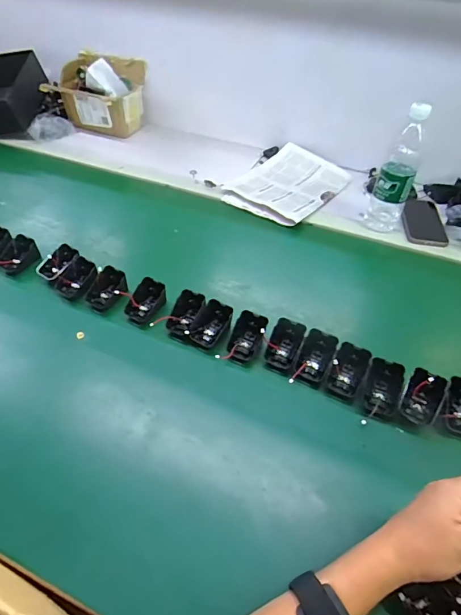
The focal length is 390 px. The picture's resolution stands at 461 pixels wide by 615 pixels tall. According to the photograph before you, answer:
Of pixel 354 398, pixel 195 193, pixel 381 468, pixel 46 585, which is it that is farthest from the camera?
pixel 195 193

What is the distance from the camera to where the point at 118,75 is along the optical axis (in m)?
1.040

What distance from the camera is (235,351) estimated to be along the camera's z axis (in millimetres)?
566

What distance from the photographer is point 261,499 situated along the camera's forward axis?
1.458 feet

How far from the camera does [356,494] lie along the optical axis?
43.6 centimetres

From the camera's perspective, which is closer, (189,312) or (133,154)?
(189,312)

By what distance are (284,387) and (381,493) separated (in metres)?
0.163

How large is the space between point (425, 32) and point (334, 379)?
111.5 cm

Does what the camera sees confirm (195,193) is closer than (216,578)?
No

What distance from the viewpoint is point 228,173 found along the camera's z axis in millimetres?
928

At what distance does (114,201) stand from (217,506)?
75.9 cm

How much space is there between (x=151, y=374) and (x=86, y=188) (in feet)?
2.064

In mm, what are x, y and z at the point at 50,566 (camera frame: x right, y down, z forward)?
(-178, 256, 390)

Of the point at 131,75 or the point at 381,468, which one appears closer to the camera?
the point at 381,468

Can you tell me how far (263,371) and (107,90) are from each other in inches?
33.62

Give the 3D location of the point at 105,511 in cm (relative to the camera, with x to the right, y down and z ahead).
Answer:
(-13.5, 22.2, 42.9)

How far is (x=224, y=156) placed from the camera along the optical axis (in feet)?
3.230

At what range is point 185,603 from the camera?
38.5 centimetres

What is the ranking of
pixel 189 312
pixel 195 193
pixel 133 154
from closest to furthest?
pixel 189 312 → pixel 195 193 → pixel 133 154

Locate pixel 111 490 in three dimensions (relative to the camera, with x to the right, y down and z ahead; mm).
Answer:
(-133, 205, 442)

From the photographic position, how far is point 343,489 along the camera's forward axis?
1.443 ft

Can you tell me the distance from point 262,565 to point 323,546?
0.067m

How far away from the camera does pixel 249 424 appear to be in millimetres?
491
